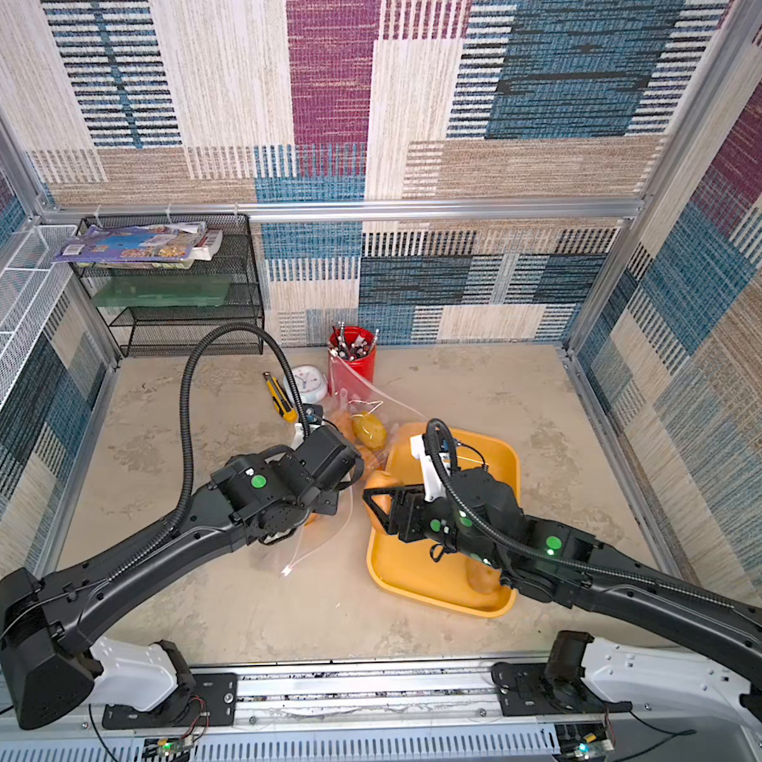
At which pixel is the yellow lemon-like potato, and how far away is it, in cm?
(370, 432), 95.9 cm
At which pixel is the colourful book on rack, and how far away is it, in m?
(161, 244), 0.832 m
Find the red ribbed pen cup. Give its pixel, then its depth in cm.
(352, 349), 101.3 cm
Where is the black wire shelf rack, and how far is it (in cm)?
(173, 284), 105.8 cm
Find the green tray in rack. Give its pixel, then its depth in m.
(166, 291), 0.983 m
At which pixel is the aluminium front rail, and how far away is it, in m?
(414, 712), 0.742 m
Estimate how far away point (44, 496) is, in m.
0.96
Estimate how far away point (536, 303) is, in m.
1.19
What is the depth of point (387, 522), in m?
0.65
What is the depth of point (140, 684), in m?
0.58
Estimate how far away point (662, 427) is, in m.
0.96
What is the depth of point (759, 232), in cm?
72.6
